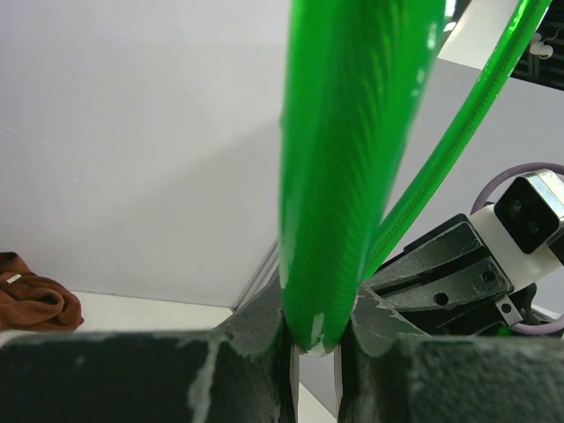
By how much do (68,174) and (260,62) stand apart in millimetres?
430

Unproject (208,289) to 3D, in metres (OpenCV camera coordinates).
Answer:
(-0.194, 0.209, 1.046)

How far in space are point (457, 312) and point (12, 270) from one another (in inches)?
27.63

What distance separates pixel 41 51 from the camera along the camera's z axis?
22.87 inches

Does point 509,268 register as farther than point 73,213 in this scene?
No

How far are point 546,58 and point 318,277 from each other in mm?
3066

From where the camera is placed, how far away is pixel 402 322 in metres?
0.082

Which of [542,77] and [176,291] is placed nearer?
[176,291]

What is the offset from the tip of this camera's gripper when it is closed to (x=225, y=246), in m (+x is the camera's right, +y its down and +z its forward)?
(-0.159, 0.072, 0.867)

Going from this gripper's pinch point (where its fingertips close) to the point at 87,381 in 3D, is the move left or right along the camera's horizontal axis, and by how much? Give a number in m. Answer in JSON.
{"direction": "left", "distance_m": 0.031}

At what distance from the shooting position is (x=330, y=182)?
6.7 cm

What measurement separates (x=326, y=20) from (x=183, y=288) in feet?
3.239

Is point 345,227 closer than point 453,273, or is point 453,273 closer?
point 345,227

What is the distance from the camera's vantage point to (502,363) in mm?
31

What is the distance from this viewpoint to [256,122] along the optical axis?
89.4 centimetres

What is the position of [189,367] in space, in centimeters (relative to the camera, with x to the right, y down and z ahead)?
(-0.8, 1.4, 3.4)

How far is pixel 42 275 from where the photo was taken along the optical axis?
2.415 ft

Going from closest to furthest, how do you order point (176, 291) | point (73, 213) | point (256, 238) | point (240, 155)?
point (73, 213), point (240, 155), point (176, 291), point (256, 238)

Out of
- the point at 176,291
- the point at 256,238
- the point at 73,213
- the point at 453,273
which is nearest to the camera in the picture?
the point at 453,273

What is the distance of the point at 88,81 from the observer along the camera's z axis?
25.05 inches

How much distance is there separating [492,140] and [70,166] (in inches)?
35.01

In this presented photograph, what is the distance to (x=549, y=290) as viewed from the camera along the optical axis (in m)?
0.737

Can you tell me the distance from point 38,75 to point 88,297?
0.398 m

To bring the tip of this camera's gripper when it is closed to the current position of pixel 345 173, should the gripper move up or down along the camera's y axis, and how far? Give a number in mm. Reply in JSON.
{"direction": "up", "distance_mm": 26}

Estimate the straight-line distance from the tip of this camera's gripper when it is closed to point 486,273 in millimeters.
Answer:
136

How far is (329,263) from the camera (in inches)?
2.97

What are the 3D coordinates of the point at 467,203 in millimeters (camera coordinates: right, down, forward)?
(446, -20, 871)
